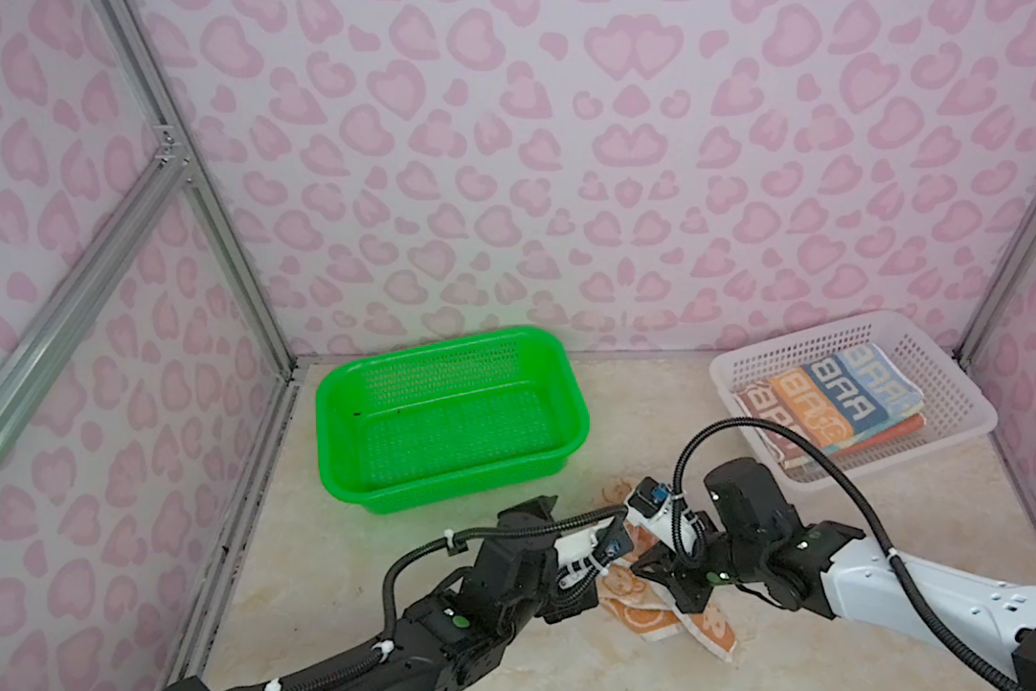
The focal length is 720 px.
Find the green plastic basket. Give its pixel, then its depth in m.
(397, 429), 1.136 m
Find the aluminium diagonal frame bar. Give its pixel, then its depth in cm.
(170, 178), 89.6 cm
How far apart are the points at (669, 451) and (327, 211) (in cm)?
62.1
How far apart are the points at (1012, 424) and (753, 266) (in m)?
0.493
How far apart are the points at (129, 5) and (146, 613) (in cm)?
73.0
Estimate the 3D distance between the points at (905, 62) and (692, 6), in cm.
28.1
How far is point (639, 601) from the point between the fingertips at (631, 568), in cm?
8.9
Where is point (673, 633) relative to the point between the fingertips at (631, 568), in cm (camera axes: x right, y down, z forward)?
5.5, 8.8, 3.7
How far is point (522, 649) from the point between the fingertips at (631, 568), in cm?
18.2
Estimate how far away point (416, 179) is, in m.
1.015
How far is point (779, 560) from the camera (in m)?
0.654
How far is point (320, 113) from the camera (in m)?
0.943
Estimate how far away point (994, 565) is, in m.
0.978
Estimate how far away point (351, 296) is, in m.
1.168
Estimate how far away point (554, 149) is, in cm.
99.1
